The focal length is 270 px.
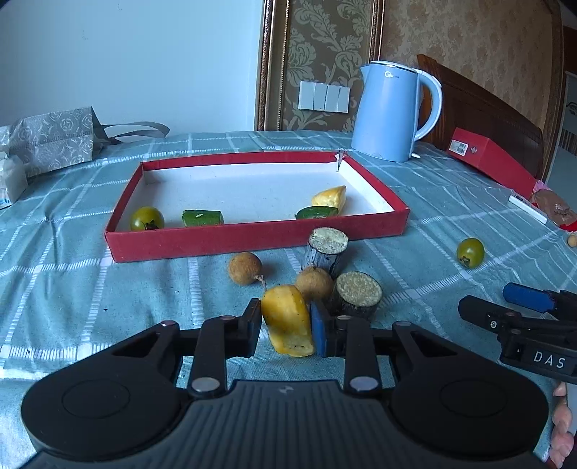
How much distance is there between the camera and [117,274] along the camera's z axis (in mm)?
205

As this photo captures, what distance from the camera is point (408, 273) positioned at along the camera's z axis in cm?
24.4

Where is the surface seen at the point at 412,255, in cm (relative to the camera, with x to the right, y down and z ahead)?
(13.7, 1.7, 26.9)

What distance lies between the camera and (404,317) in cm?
19.4

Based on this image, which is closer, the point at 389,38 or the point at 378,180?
the point at 378,180

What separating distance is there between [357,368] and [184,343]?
2.40 inches

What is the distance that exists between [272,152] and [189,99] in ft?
1.475

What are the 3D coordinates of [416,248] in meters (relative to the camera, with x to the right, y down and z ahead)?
(0.148, 0.010, 0.280)

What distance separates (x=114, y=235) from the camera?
7.75 inches

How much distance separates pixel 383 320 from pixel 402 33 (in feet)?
3.480

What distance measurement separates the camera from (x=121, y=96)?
22.78 inches

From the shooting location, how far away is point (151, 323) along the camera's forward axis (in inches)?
6.74

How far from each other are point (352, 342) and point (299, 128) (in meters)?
0.798

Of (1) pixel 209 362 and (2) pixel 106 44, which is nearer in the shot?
(1) pixel 209 362

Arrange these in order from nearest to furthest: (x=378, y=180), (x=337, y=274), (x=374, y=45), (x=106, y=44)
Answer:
(x=337, y=274), (x=378, y=180), (x=106, y=44), (x=374, y=45)

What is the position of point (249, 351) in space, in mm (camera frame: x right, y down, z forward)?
(-14, 44, 99)

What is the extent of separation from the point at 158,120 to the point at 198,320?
0.691 m

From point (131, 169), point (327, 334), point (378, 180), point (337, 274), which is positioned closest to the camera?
point (327, 334)

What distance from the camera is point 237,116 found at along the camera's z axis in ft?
2.361

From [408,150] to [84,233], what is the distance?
64.7cm

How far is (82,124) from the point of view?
38.8 cm

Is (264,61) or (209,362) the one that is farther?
(264,61)

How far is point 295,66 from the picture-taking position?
66.4 centimetres
